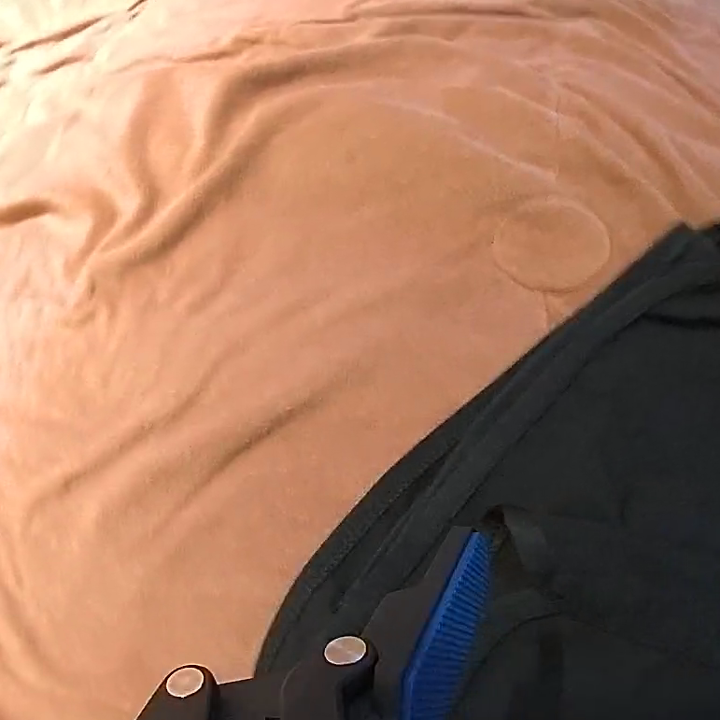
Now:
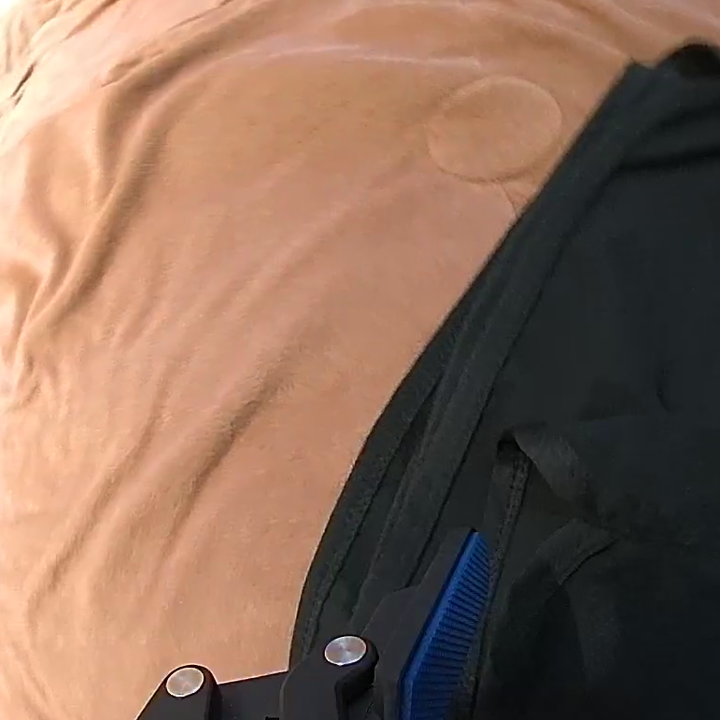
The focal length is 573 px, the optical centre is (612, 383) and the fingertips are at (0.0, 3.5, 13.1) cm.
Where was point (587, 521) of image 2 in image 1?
[541, 592]
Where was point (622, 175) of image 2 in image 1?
[643, 322]
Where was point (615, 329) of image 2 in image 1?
[600, 450]
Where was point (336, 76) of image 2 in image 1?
[434, 146]
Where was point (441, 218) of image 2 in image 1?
[487, 311]
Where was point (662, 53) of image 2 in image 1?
[708, 222]
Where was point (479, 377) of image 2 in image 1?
[482, 459]
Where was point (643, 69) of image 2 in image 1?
[688, 232]
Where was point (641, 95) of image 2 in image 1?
[679, 257]
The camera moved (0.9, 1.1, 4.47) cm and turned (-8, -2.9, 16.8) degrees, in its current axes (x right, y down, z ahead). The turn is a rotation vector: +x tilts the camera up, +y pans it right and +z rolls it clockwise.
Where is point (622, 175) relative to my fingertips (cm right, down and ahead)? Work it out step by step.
Same point in image 1: (643, 322)
Lens distortion: too large to triangulate
Estimated depth ≈ 20.7 cm
Right of the camera ≈ 0.4 cm
Down from the camera ≈ -7.9 cm
Offset = (right, down, depth) - fingertips = (0.4, -7.9, 20.7) - (0.0, 3.5, 13.1) = (0.4, -11.4, 7.6) cm
Would closing now pinch that exact spot? no
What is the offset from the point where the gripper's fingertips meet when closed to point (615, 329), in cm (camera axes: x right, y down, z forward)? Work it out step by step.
Same point in image 1: (600, 450)
Lens distortion: small
Without the rotation = (600, 450) rotated by (8, 2.9, -16.8) degrees = (637, 367)
Parallax in y = 367 - 329 = 38 px
Pixels from centre = 367 - 383 = -16 px
Depth = (focal length × move down - pixels from centre × move ahead) / parallax = (573 × 1.1 - (-16) × 4.47) / 38 = (630.3 - (-71.52)) / 38 = 701.82 / 38 = 18.5 cm
Right of the camera = (x - centre x) × depth / focal length = (615 - 612) × 18.5 / 573 = 0.1 cm
Down from the camera = (y - centre y) × depth / focal length = (329 - 383) × 18.5 / 573 = -1.7 cm
Offset = (right, down, depth) - fingertips = (0.1, -1.7, 18.5) - (0.0, 3.5, 13.1) = (0.1, -5.2, 5.4) cm
Would closing now pinch that exact spot? no
